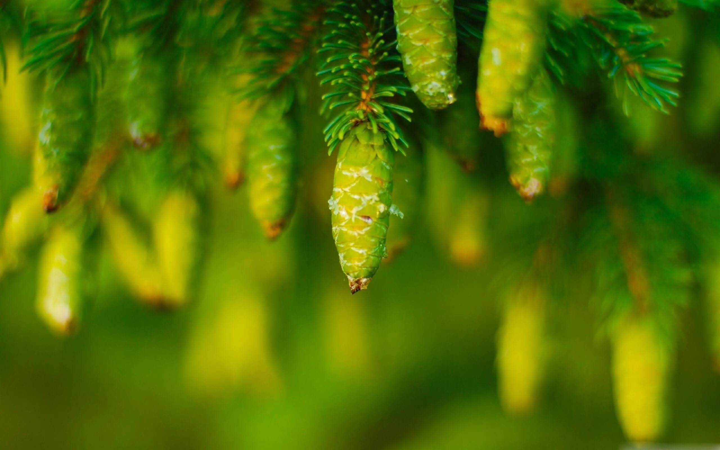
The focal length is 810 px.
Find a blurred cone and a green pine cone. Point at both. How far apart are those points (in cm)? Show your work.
Blurred cone: pixel (522, 349), depth ≈ 43.6 cm
Green pine cone: pixel (362, 204), depth ≈ 26.7 cm
Gap across the image ≈ 11.3 cm
Depth gap = 43.6 - 26.7 = 16.9 cm
Distance = sqrt(gap across the image^2 + depth gap^2) = sqrt(11.3^2 + 16.9^2) = 20.3 cm
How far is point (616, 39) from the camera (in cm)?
31.3
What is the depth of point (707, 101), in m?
0.466
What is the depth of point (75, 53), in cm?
32.0
